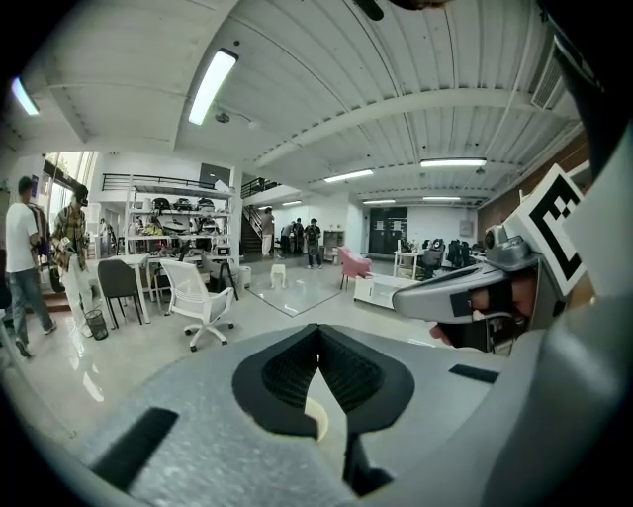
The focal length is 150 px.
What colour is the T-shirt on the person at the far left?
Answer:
White
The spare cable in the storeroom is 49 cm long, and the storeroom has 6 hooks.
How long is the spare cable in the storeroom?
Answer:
49 cm
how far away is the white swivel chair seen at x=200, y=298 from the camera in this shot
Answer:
I'd estimate 1.03 meters.
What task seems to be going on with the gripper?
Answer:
Unclear; perhaps testing the gripper
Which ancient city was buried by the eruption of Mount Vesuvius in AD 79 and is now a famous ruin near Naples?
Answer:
The city was Pompeii.
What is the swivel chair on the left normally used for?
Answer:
It is used for sitting, usually at a desk.
